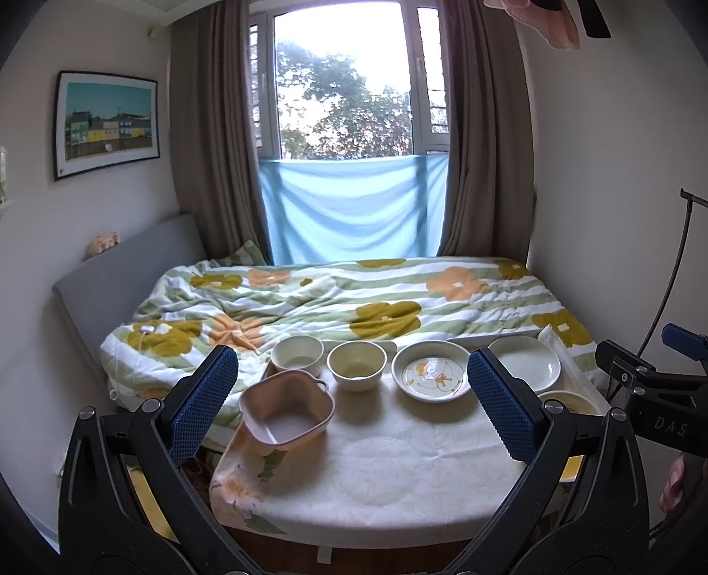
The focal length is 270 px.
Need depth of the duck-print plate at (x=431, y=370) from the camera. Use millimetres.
535

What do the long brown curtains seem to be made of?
They seem to be made of fabric.

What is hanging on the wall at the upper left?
It is a framed picture of a row of colourful buildings.

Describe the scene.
A bedroom has a bed with a floral, striped cover beneath a window with brown curtains and a light blue cloth over its lower part. In front of the bed, a table with a pale cloth holds several bowls and plates and a pinkish basin. Two black gripper arms with blue pads reach in from the bottom.

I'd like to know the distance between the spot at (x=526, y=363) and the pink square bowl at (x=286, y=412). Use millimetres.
526

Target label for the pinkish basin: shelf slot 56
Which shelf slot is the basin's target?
Shelf slot 56

